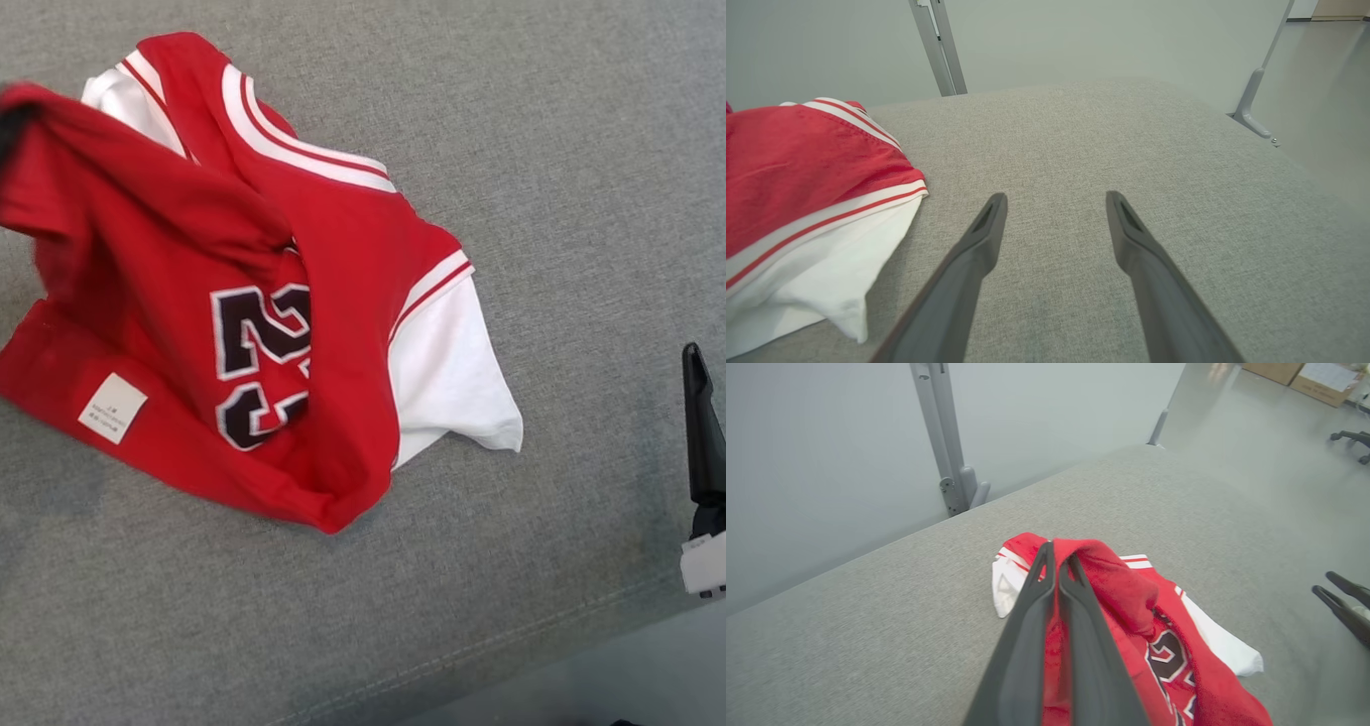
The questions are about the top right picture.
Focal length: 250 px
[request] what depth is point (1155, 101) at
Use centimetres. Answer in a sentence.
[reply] Point (1155, 101) sits 35.2 cm from the camera.
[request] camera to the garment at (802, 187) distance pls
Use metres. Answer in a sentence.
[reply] The garment at (802, 187) is at a depth of 0.169 m.
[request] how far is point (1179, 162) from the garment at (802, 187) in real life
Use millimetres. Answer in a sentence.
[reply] Between the garment at (802, 187) and point (1179, 162), the distance is 317 mm.
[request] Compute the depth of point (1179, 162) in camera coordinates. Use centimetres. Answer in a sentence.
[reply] Point (1179, 162) lies at roughly 24.5 cm from the camera.
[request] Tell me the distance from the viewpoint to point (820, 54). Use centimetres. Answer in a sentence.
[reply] The camera is separated from point (820, 54) by 57.8 cm.
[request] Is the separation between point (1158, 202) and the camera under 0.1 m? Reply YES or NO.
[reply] NO
